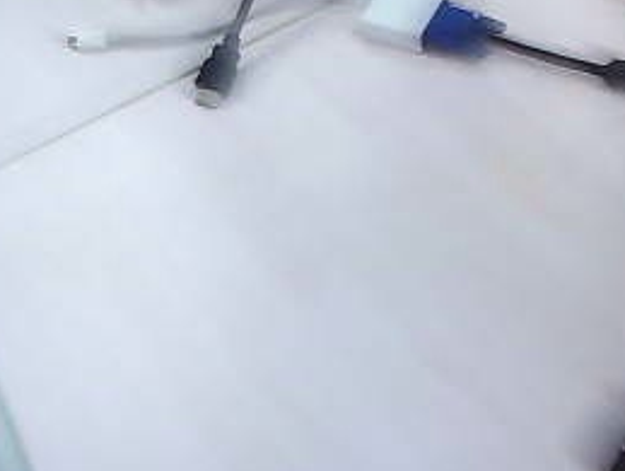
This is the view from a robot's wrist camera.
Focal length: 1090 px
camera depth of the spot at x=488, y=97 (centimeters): 63
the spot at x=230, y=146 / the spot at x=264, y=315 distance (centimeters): 11
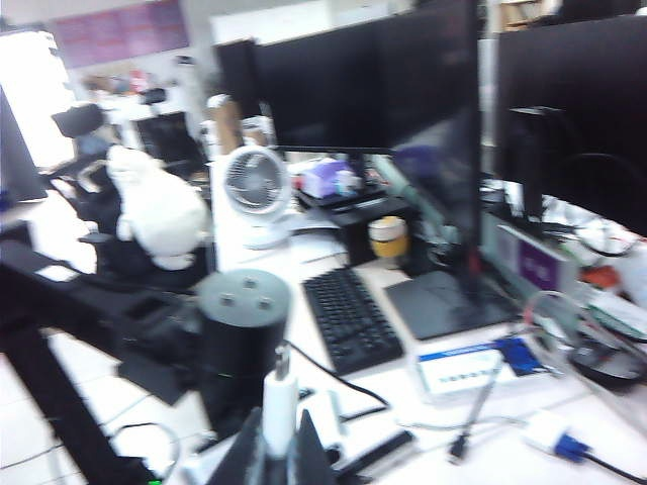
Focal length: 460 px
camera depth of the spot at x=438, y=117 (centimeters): 72
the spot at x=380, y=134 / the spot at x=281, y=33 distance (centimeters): 418
